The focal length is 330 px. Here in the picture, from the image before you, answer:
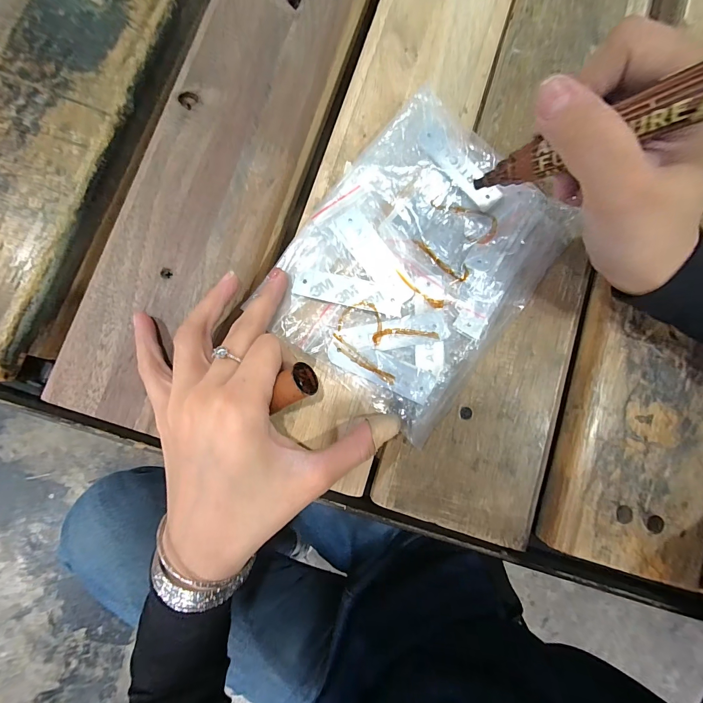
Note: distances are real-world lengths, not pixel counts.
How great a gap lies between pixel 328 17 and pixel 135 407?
279 mm

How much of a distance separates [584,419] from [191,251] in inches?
9.99

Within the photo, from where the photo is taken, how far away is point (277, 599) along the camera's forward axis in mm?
386

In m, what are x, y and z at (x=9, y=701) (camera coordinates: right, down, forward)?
(-0.701, 0.718, 0.682)

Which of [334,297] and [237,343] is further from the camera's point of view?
[334,297]

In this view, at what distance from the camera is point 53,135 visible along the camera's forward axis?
0.199m

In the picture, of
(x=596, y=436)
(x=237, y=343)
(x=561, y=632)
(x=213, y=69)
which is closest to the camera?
(x=237, y=343)

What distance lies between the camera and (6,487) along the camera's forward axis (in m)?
0.731

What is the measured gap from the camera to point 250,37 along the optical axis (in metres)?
0.218

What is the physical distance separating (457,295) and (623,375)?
0.354ft

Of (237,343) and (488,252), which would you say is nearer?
(237,343)

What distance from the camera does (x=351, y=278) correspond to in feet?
0.650

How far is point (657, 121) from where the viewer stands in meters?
0.119

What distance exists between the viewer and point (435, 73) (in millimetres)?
223

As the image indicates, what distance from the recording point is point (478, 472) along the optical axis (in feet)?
0.646

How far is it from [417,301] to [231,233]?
0.121 meters

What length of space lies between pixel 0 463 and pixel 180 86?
946mm

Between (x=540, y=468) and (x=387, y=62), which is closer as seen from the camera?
(x=540, y=468)

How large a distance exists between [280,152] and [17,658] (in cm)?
111.5

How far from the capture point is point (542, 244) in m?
0.206

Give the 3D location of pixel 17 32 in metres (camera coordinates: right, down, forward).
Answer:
(-0.207, -0.198, 0.206)

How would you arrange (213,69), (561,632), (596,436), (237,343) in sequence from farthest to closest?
(561,632) > (213,69) > (596,436) > (237,343)

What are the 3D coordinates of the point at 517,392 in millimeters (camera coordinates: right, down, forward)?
(101, 25, 203)
